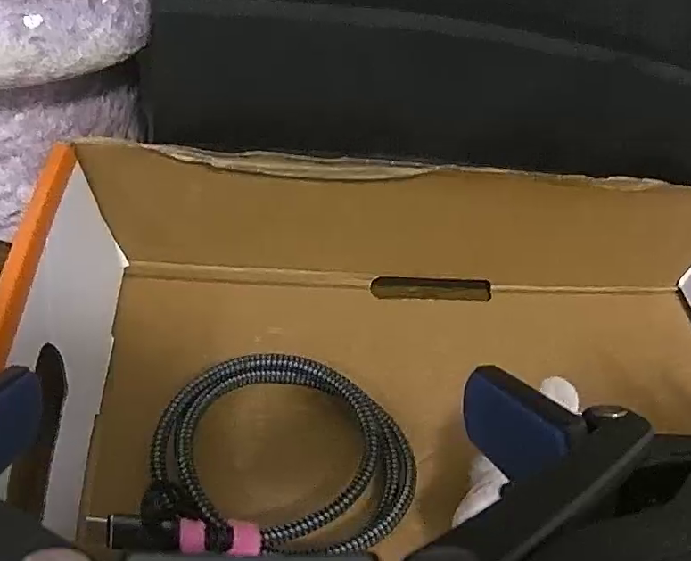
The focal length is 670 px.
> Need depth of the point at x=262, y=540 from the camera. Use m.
0.196 m.
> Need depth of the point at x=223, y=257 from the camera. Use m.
0.284 m.
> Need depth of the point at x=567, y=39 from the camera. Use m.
0.238 m.
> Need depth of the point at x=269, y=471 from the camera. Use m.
0.228 m.
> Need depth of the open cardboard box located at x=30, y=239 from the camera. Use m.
0.193 m.
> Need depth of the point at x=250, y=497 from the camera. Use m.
0.219 m.
